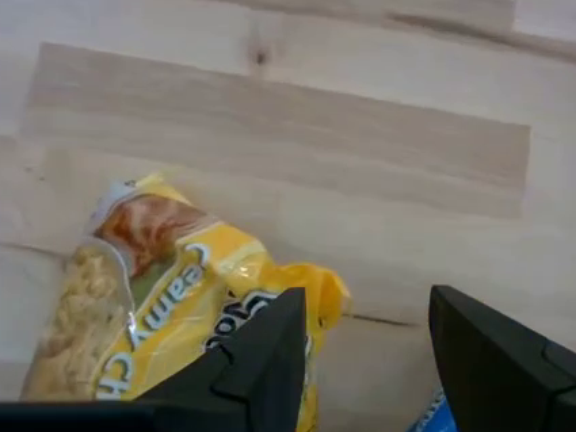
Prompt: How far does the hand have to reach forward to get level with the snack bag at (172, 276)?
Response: 2.7 centimeters

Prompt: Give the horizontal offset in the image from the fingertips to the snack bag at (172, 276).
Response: 6.1 centimeters to the left

